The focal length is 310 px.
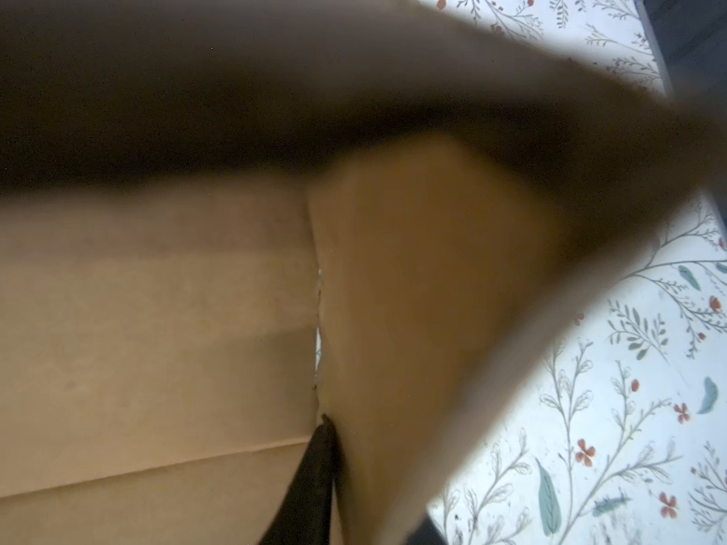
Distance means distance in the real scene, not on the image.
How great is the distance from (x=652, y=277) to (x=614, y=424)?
0.106 m

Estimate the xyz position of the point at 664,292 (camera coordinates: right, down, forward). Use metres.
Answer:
(0.216, 0.013, 0.228)

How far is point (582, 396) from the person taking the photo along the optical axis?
19.4 cm

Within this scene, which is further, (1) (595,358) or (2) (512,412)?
(1) (595,358)

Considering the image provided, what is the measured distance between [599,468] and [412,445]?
17.5cm

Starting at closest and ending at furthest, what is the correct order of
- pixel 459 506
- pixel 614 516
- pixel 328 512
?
pixel 328 512, pixel 459 506, pixel 614 516

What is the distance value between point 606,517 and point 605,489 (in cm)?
1.3

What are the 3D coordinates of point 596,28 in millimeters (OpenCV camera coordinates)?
(205, -202, 273)

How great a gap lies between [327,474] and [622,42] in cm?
39.5

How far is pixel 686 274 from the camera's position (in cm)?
23.7

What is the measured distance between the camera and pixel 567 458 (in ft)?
0.601

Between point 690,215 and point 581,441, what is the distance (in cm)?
20.0

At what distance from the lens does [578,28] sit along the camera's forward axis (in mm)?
267

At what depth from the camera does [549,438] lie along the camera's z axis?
0.183 m

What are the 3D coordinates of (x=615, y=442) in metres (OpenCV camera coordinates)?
(0.153, 0.096, 0.193)

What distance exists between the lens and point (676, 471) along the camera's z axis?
0.655 feet

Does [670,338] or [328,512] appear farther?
[670,338]

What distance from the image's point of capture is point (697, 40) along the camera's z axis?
321mm

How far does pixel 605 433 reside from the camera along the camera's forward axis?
193mm

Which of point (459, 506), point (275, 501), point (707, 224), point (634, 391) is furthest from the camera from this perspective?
point (707, 224)

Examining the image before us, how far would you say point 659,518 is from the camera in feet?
0.624

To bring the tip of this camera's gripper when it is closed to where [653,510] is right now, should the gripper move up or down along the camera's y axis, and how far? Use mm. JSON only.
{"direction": "down", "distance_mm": 83}

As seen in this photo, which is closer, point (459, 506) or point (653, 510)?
point (459, 506)

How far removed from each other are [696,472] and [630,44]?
1.051 ft

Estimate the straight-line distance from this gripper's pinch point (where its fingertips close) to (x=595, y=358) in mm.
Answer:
186

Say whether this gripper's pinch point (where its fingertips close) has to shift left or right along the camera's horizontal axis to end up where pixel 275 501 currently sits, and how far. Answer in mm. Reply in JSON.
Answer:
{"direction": "left", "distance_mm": 32}

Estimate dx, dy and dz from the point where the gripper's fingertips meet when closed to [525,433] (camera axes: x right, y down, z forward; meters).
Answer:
(0.096, 0.038, 0.085)
